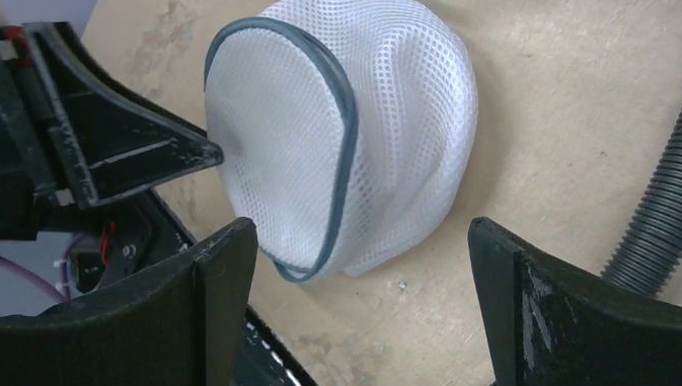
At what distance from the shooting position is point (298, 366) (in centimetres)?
32.2

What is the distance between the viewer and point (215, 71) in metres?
0.286

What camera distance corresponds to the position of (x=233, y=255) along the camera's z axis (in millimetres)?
126

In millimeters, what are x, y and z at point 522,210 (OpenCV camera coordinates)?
(102, 10, 241)

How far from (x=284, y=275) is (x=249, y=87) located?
0.127m

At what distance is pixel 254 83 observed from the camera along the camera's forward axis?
0.266m

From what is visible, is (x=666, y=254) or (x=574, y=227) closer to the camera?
(x=666, y=254)

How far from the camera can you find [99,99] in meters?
0.249

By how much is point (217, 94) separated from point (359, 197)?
5.34 inches

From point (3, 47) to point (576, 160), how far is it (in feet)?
0.968

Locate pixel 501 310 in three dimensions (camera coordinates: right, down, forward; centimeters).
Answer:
(4.2, 3.1, 11.4)

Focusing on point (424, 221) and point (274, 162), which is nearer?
point (424, 221)

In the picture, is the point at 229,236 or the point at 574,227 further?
the point at 574,227

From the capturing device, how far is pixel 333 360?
30.4cm

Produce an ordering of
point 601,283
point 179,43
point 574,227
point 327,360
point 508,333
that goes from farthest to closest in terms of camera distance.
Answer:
point 179,43, point 327,360, point 574,227, point 508,333, point 601,283

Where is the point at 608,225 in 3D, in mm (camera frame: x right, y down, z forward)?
(136, 17, 215)

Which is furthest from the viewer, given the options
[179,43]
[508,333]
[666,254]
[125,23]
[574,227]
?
[125,23]

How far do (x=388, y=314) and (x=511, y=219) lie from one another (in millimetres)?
99

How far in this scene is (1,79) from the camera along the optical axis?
0.222 m

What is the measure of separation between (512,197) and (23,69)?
265 millimetres

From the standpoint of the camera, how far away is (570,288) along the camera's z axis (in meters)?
0.083

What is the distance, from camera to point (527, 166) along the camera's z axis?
0.793ft

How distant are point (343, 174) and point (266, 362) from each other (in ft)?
0.623
